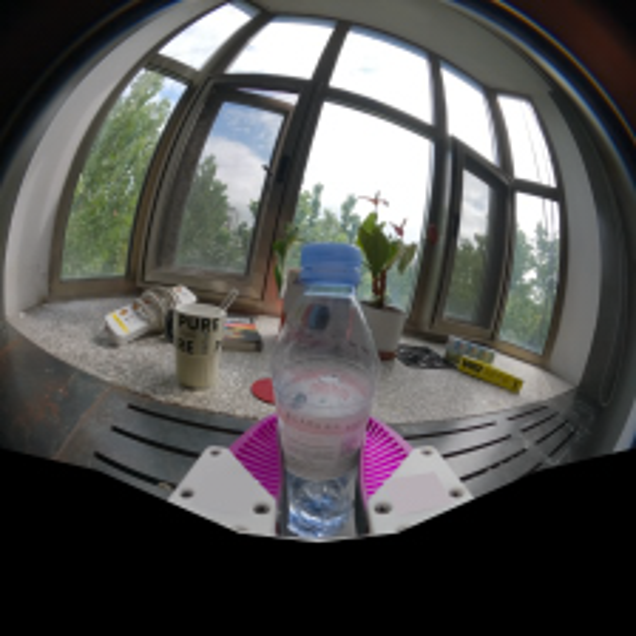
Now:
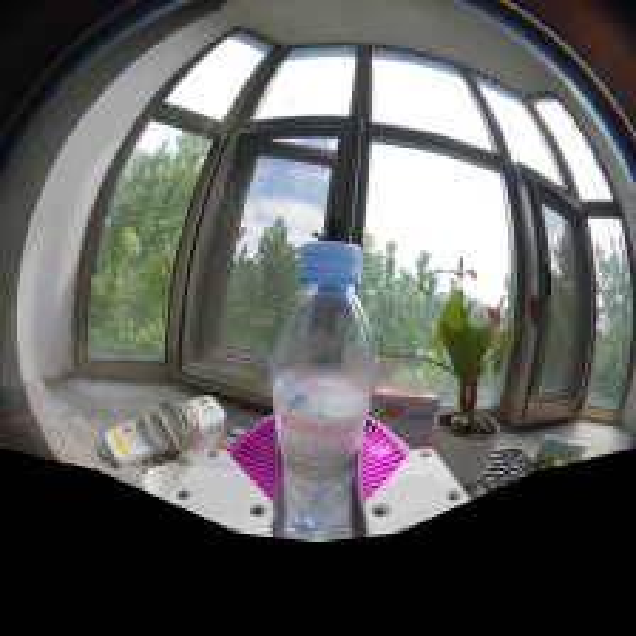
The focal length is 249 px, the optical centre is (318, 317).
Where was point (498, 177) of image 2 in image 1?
[428, 144]
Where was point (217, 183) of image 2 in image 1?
[190, 121]
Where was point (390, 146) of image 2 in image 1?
[339, 107]
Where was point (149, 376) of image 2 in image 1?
[113, 290]
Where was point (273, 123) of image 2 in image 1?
[245, 77]
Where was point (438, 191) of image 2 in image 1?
[372, 146]
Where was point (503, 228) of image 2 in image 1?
[423, 181]
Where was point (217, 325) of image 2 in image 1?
[176, 238]
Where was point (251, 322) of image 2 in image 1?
[206, 235]
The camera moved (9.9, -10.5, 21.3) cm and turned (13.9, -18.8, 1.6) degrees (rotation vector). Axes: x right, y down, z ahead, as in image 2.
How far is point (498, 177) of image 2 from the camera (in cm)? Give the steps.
Match in image 1: (428, 144)
Lens distortion: too large to triangulate
Depth ≈ 75.4 cm
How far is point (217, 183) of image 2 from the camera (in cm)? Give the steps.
Match in image 1: (190, 121)
Lens distortion: too large to triangulate
Depth ≈ 80.7 cm
